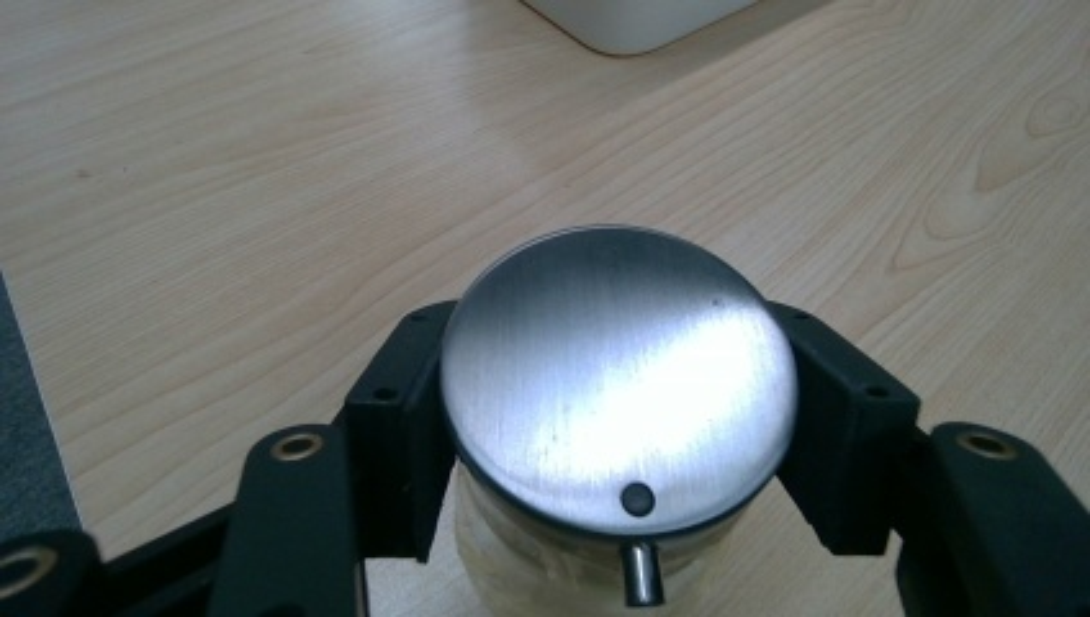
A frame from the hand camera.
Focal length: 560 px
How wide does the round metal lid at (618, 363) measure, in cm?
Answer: approximately 4.8 centimeters
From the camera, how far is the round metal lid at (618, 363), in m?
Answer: approximately 0.077 meters
